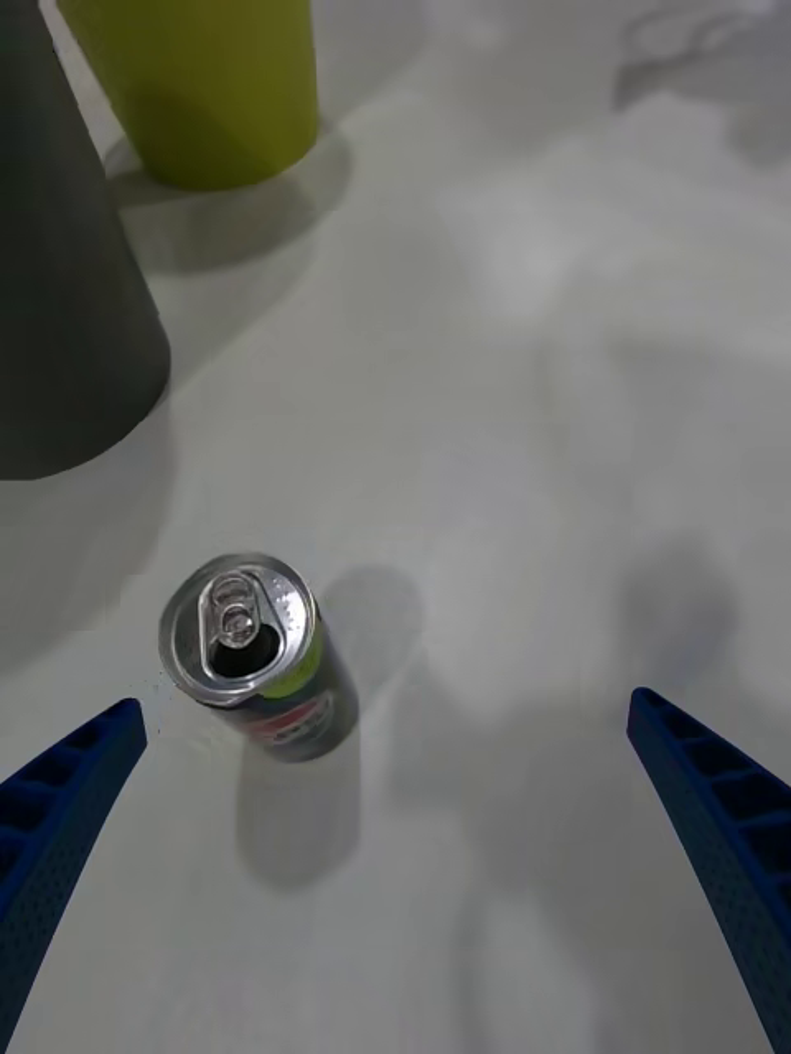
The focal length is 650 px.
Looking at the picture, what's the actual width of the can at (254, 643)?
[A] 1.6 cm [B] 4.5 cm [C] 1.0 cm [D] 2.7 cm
B

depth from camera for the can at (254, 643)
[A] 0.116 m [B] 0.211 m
B

